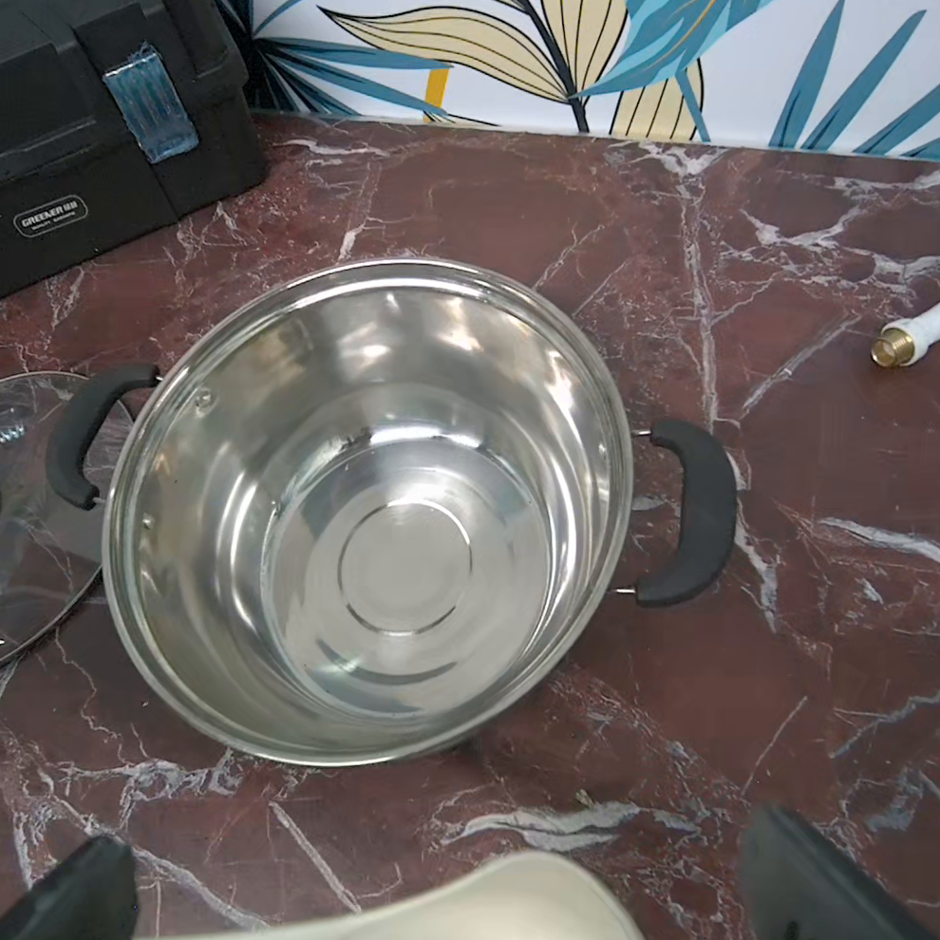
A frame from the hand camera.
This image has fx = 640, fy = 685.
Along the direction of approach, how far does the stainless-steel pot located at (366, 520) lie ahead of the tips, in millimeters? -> 311
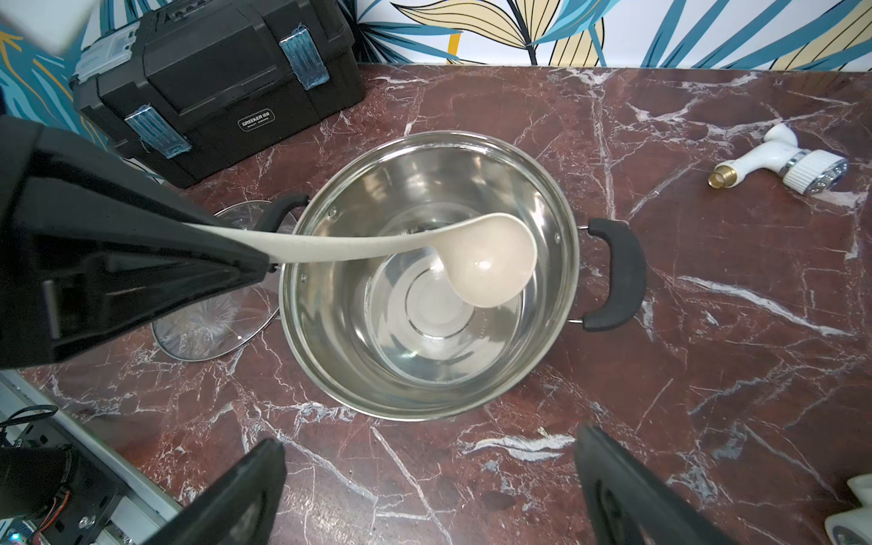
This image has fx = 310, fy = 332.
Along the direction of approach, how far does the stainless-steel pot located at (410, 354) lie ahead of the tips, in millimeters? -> 206
